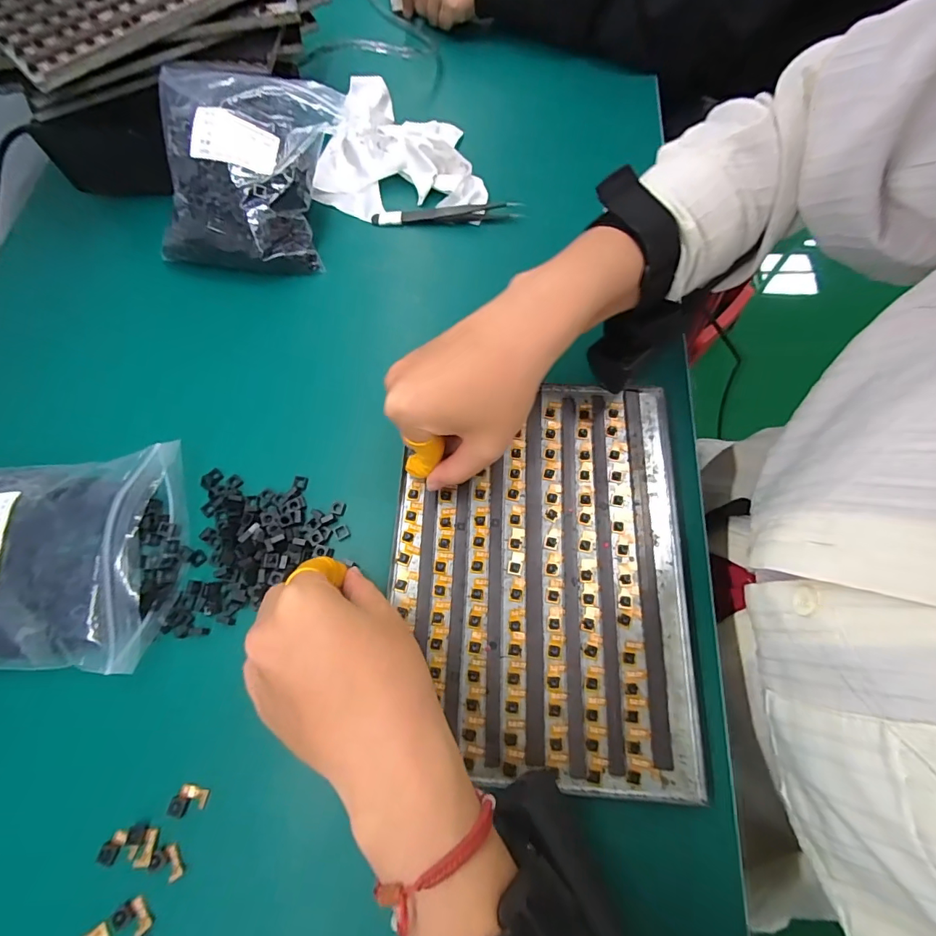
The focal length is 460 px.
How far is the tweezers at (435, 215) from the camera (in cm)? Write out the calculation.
Edges: (371, 218), (519, 206)
Real span parallel to the image plane ≈ 12.7 cm
Span in the image = √((519 − 371)² + (218 − 206)²) = 148 px
Depth = focal length × real span ÷ span in the image = 460 × 12.7 ÷ 148 = 39.5 cm
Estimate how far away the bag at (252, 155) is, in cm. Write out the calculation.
Edges: (252, 71), (252, 272)
Real span parallel to the image plane ≈ 16.5 cm
Span in the image = 272 − 71 = 201 px
Depth = focal length × real span ÷ span in the image = 460 × 16.5 ÷ 201 = 37.8 cm
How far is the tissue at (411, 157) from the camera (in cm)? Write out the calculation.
Edges: (311, 192), (488, 192)
Real span parallel to the image plane ≈ 16.1 cm
Span in the image = 488 − 311 = 177 px
Depth = focal length × real span ÷ span in the image = 460 × 16.1 ÷ 177 = 41.8 cm
